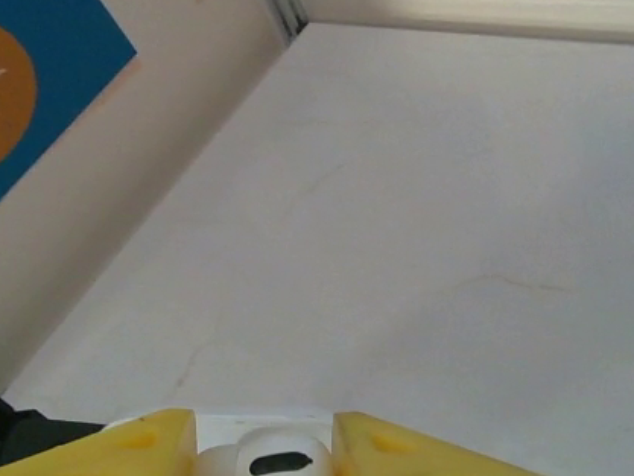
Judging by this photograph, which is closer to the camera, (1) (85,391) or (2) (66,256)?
(1) (85,391)

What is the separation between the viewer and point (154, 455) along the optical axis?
7.4 centimetres

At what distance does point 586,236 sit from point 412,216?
148 millimetres

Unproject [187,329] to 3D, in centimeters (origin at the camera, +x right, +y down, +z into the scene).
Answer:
(-13.1, 9.2, 59.6)

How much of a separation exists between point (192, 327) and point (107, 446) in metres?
0.532

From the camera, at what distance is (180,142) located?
80.1 cm

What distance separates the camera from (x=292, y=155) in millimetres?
694

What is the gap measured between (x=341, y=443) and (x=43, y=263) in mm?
689

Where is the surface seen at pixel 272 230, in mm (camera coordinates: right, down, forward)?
(-48, -8, 635)

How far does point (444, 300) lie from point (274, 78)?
422 millimetres

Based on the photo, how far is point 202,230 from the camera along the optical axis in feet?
2.206

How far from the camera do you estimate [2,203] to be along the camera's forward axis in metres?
0.629

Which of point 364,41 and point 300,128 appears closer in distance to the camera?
point 300,128

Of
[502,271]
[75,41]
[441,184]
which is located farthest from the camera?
[75,41]

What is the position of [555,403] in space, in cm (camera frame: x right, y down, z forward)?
(16.7, 11.7, 44.1)

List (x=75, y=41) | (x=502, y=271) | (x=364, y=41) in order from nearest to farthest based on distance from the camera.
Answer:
1. (x=502, y=271)
2. (x=75, y=41)
3. (x=364, y=41)

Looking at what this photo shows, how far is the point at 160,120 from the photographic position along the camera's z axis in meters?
0.766

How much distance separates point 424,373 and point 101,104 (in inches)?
18.91

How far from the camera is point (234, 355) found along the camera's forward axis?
1.832 feet

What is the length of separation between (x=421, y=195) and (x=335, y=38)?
317mm

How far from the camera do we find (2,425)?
0.166 metres

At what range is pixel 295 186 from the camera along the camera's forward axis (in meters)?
0.662

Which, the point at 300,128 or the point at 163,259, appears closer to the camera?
the point at 163,259
